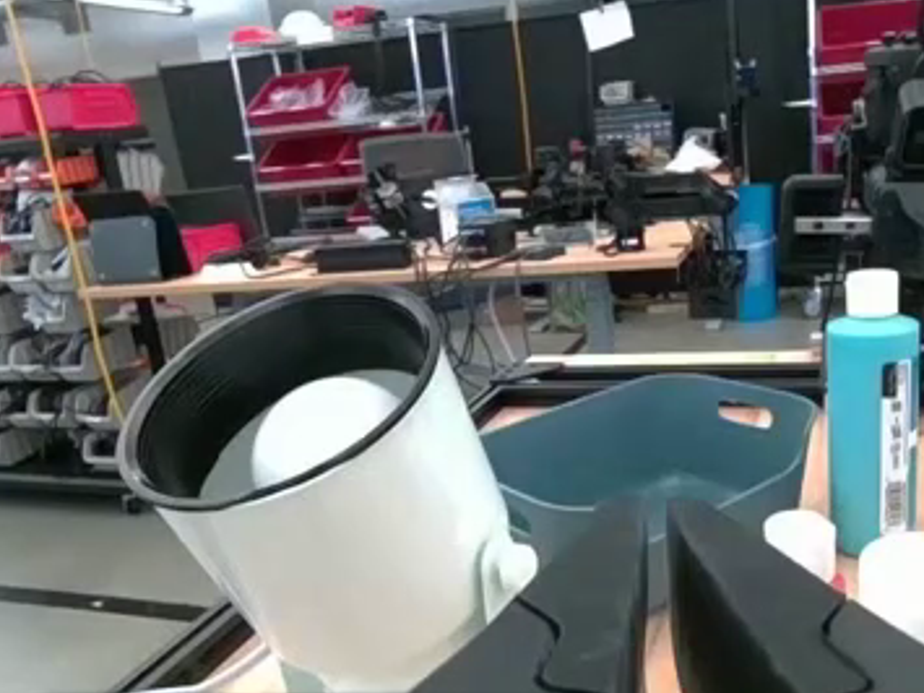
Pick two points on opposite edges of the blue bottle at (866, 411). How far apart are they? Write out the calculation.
Actual size ≈ 4.7 cm
Opposite edges: (828, 411), (917, 411)
Size in pixels = 917 - 828 = 89 px
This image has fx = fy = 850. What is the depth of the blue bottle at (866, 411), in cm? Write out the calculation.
Distance from the camera = focal length · actual size / size in pixels = 850 · 4.7 / 89 = 44.9 cm
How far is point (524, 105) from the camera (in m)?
4.791
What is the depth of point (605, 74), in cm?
469.4
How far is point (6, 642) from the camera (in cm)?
212.0
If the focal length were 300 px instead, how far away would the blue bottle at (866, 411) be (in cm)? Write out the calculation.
Distance from the camera = focal length · actual size / size in pixels = 300 · 4.7 / 89 = 15.8 cm
